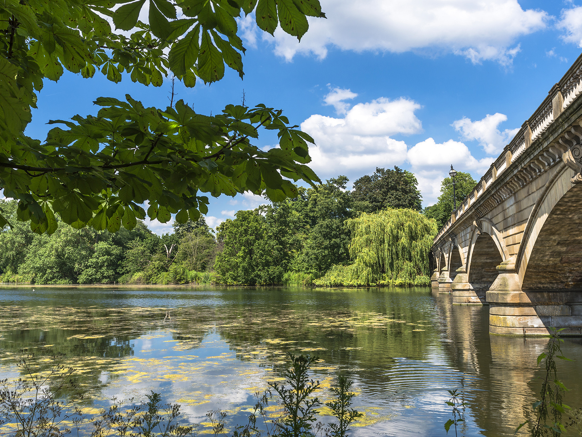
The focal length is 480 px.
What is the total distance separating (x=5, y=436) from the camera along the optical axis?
5.52m

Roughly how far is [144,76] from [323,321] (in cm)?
1476

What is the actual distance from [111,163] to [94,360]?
8877mm

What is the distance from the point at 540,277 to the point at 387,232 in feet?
101

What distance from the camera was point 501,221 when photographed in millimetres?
16240

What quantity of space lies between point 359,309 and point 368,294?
1395cm

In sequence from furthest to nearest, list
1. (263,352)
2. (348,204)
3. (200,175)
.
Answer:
(348,204) → (263,352) → (200,175)

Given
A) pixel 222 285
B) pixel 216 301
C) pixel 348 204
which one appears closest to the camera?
pixel 216 301

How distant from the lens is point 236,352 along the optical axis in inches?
435

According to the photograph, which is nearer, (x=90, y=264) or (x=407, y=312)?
(x=407, y=312)

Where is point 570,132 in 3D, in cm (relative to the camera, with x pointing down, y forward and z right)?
(-166, 893, 539)

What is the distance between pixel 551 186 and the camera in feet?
34.9

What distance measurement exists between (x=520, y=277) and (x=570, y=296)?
1.56m

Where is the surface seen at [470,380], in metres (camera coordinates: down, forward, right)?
(2.89, 8.55, 3.23)

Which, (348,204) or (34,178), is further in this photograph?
(348,204)

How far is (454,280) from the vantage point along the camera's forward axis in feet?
88.7

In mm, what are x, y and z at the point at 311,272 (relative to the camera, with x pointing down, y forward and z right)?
(6299, 56735, 2519)

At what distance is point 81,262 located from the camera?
6709 centimetres

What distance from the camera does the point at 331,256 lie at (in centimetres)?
5939

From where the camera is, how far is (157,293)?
41.3m

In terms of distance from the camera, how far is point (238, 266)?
195 feet

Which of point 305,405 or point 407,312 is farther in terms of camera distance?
point 407,312

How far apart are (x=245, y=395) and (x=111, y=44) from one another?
5.49m
